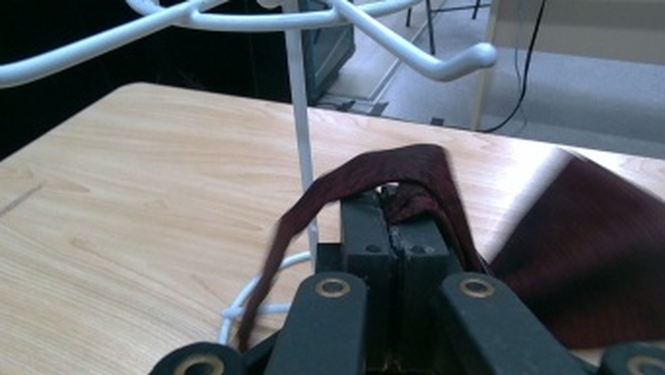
What's the camera's distance to the surface at <580, 28>? A rough figure will do. Approx. 1246 millimeters.
Can you tell if the surface at <461, 138> is closer to the camera than the surface at <59, 329>? True or false? False.
How far into the scene is the surface at <514, 67>, counting from the camera? A rough figure will do. Approx. 1548 millimeters.
What depth would a depth sensor at the camera report for the surface at <107, 257>? A rough figure will do. Approx. 321 millimeters.
Tell me if the surface at <426, 296> is nearer to the camera than 100 millimeters. True or false? True.
Looking at this photo, what's the depth of the surface at <510, 325>? A rough figure will do. Approx. 61 millimeters.
